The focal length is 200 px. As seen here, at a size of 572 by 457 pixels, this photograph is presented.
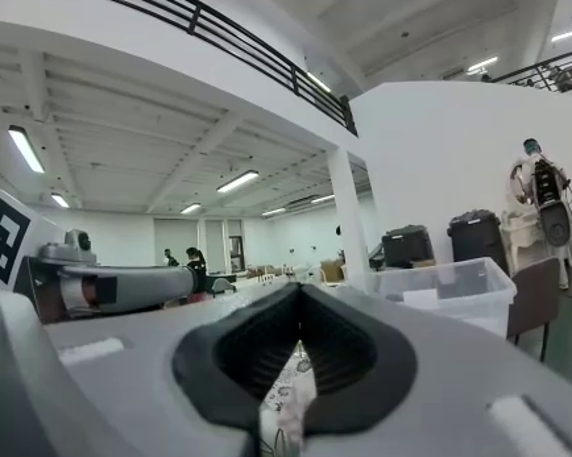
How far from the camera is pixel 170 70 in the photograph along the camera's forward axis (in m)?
1.006

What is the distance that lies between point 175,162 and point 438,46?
765.6 cm

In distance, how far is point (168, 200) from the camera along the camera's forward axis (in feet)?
15.584

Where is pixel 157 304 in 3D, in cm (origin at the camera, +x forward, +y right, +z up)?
(14.9, -10.3, -6.5)

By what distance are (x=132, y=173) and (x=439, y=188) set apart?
499.9 cm

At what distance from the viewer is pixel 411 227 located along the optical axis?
2401 mm

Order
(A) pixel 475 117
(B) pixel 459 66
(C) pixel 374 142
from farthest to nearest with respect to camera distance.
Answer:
(B) pixel 459 66 → (C) pixel 374 142 → (A) pixel 475 117

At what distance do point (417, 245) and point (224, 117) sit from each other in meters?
2.637

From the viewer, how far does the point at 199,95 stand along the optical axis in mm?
1321

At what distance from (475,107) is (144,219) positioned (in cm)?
737.7

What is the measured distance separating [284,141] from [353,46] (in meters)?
4.416

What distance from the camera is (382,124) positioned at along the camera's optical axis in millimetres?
2865

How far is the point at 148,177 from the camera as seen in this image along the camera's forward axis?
3.264 m

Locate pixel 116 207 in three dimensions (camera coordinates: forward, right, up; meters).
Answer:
(4.279, -4.318, 0.342)

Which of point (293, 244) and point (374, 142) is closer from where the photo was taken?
point (374, 142)

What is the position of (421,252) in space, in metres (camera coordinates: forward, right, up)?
(2.095, 1.577, -0.338)

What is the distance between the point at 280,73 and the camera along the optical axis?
6.893ft

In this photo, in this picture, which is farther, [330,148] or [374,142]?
[374,142]

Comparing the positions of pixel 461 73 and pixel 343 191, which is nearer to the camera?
pixel 343 191

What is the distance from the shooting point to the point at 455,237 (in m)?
1.816

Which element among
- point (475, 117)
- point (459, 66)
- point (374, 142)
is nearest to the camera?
point (475, 117)

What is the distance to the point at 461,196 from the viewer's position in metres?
2.174

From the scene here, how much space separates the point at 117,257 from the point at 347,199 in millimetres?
5405
